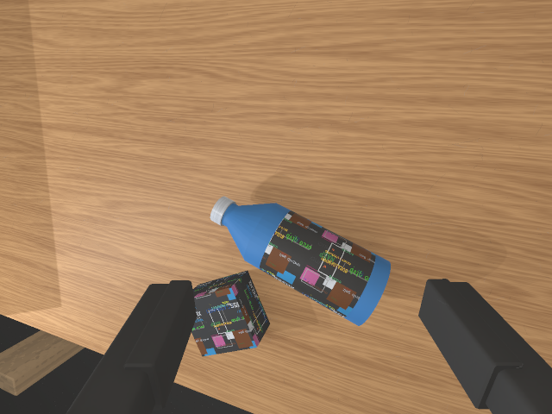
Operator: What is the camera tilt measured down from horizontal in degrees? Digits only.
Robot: 68
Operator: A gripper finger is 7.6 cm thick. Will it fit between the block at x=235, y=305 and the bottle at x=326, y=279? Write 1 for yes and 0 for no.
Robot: 0
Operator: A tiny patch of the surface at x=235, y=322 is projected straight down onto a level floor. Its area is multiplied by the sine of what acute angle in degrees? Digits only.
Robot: 90
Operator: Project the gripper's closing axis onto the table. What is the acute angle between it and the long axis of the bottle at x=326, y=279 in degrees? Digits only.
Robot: 24
